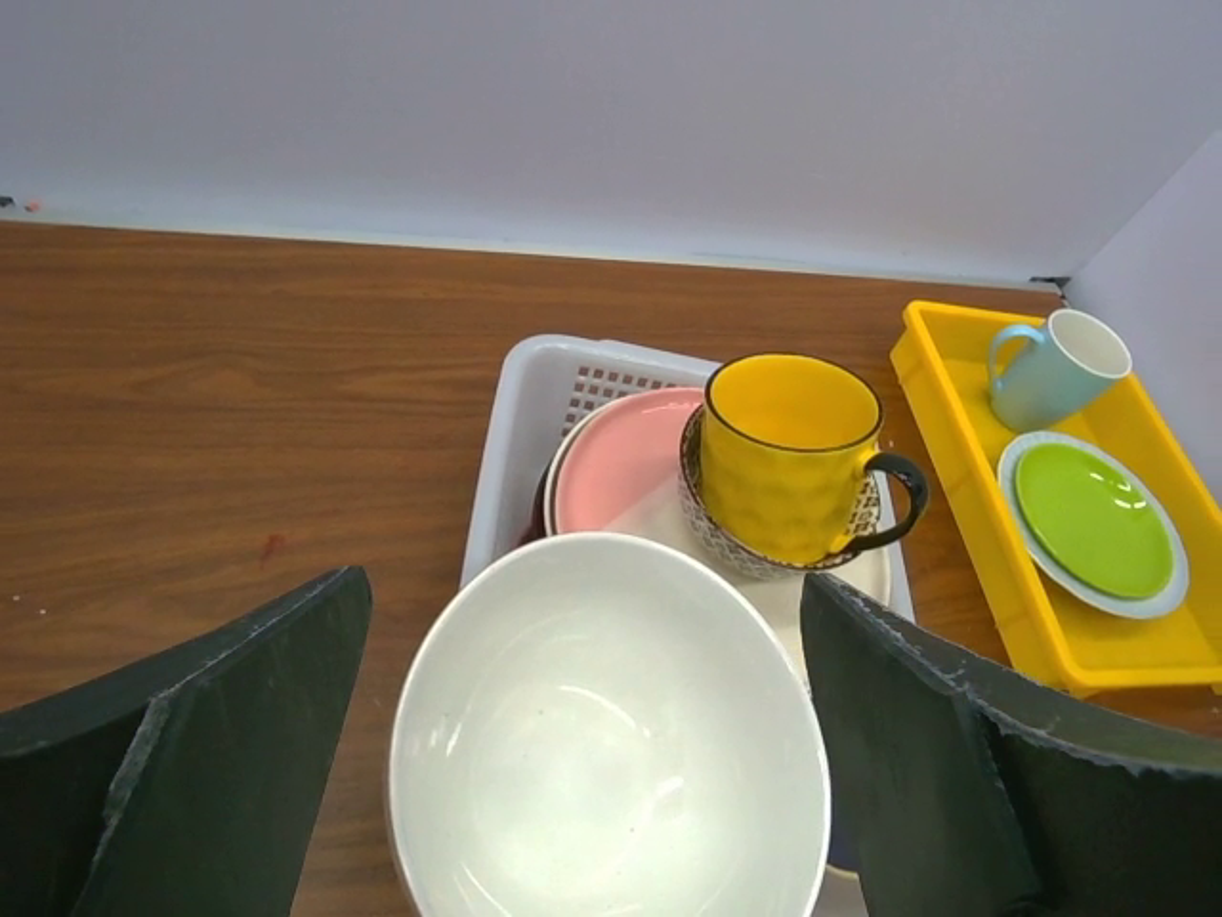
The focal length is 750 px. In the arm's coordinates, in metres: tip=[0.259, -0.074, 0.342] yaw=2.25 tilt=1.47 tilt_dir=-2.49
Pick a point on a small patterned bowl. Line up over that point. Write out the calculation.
Small patterned bowl: at (718, 543)
Going straight down, the gripper lands at: (482, 806)
Gap right in the image ≈ 0.102 m
Gap up in the image ≈ 0.122 m
Image right, in the arm's axes = (cos(yaw), sin(yaw)) = (cos(2.25), sin(2.25)) = (-0.628, 0.778)
Image up, in the arm's axes = (-sin(yaw), cos(yaw)) = (-0.778, -0.628)
Move = gap right × image right + gap up × image up = 0.102 × (-0.628, 0.778) + 0.122 × (-0.778, -0.628) = (-0.159, 0.003) m
New position = tip + move = (0.259, -0.074) + (-0.159, 0.003) = (0.100, -0.071) m
Length of the move = √((-0.159)² + 0.003²) = 0.159 m
Lined up already (within 0.02 m)? 0.159 ≥ 0.02, so no
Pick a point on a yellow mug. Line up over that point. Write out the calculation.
Yellow mug: at (791, 425)
Going straight down, the gripper lands at: (482, 806)
Gap right in the image ≈ 0.134 m
Gap up in the image ≈ 0.176 m
Image right, in the arm's axes = (cos(yaw), sin(yaw)) = (cos(2.25), sin(2.25)) = (-0.628, 0.778)
Image up, in the arm's axes = (-sin(yaw), cos(yaw)) = (-0.778, -0.628)
Move = gap right × image right + gap up × image up = 0.134 × (-0.628, 0.778) + 0.176 × (-0.778, -0.628) = (-0.221, -0.006) m
New position = tip + move = (0.259, -0.074) + (-0.221, -0.006) = (0.038, -0.080) m
Length of the move = √((-0.221)² + (-0.006)²) = 0.221 m
Lined up already (within 0.02 m)? 0.221 ≥ 0.02, so no
